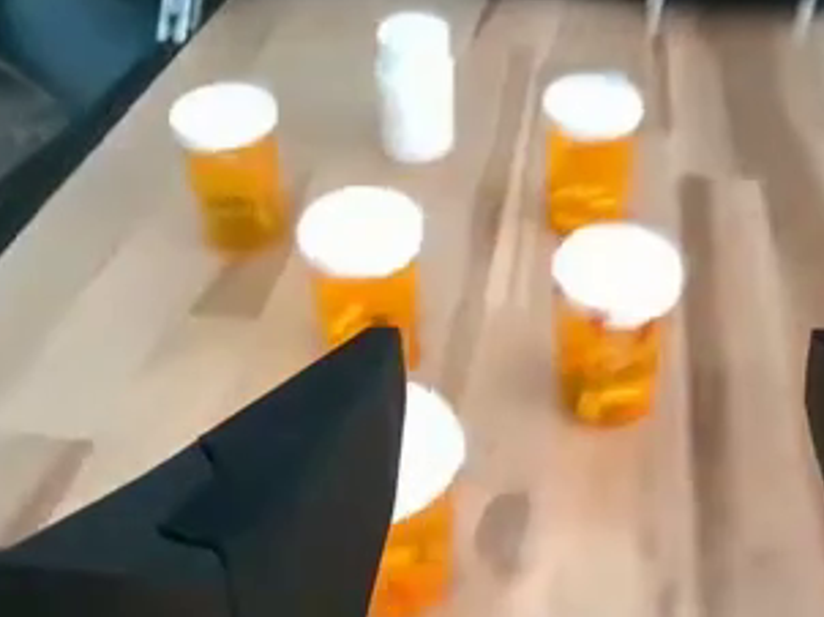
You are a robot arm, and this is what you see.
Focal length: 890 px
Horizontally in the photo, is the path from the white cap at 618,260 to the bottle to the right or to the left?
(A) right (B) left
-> B
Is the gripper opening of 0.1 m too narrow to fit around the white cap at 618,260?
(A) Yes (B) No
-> B
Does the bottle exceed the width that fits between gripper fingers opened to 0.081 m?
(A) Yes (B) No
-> B
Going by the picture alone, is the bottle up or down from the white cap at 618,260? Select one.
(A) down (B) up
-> B
